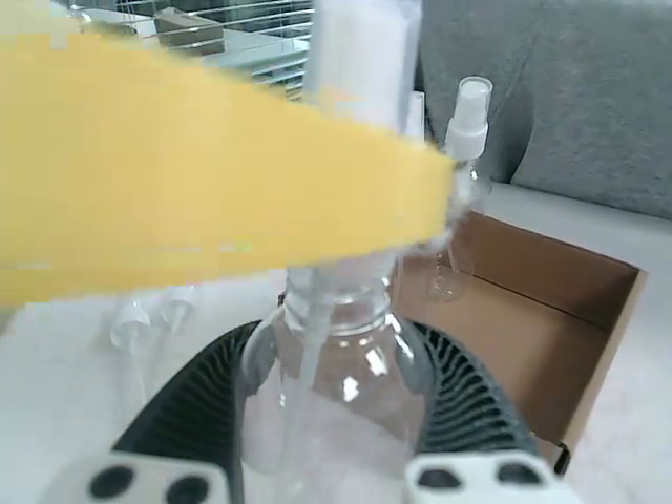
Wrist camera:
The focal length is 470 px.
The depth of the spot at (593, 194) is 17.3 in.
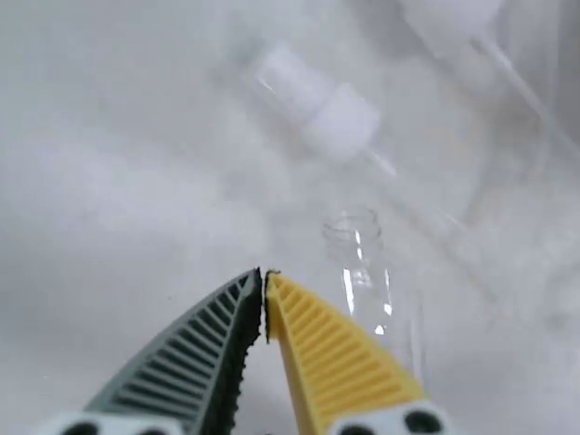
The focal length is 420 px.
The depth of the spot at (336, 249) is 7.0 in.
